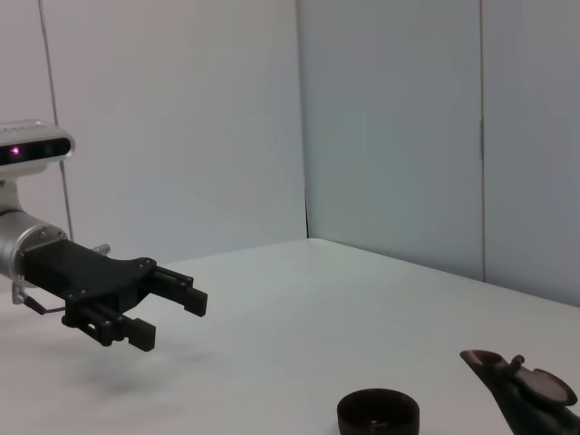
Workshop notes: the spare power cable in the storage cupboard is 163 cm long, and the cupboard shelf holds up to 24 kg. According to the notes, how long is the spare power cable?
163 cm
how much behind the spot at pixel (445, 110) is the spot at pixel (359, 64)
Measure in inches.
4.9 in
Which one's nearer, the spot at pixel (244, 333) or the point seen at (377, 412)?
The point seen at (377, 412)
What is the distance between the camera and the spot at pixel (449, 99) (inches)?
27.7 in
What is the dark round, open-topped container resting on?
A white surface
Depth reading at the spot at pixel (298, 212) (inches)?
39.3 in
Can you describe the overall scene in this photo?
A robot arm with a black two-fingered gripper reaches in from the left over a plain white surface. A dark round, open-topped container sits near the bottom, and a dark object with brown parts is at the lower right. Pale panels enclose the area behind.
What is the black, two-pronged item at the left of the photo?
A robot gripper
